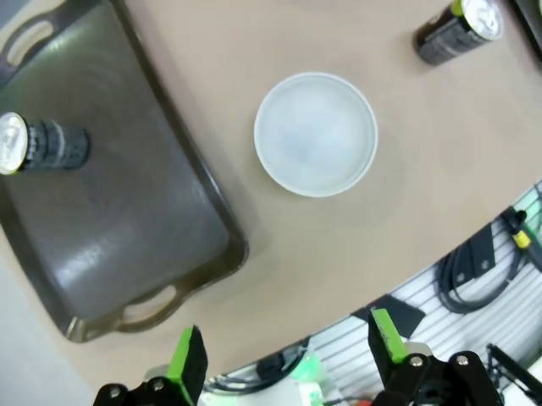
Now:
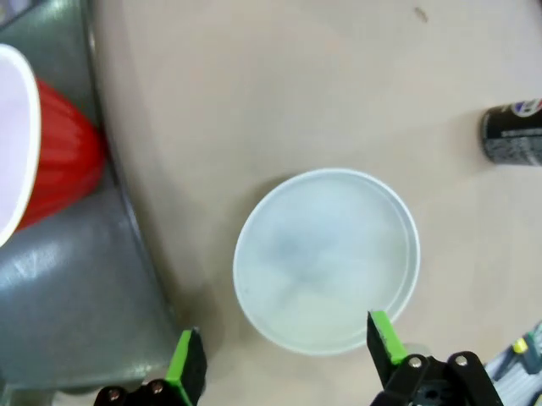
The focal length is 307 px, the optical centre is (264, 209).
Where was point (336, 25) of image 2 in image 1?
out of view
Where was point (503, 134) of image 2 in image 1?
[426, 39]
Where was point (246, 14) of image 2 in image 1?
out of view
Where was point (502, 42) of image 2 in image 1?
out of view
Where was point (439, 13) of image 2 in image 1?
out of view
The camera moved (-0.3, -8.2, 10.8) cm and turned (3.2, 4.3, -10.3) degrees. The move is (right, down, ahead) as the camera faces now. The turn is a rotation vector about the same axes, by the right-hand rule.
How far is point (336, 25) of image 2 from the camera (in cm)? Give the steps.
Match in image 1: out of view, so can't triangulate
Depth by eye ~ 20.2 cm
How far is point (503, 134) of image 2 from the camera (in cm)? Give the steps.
Match in image 1: (426, 39)
Lens distortion: too large to triangulate
Depth by eye ~ 19.7 cm
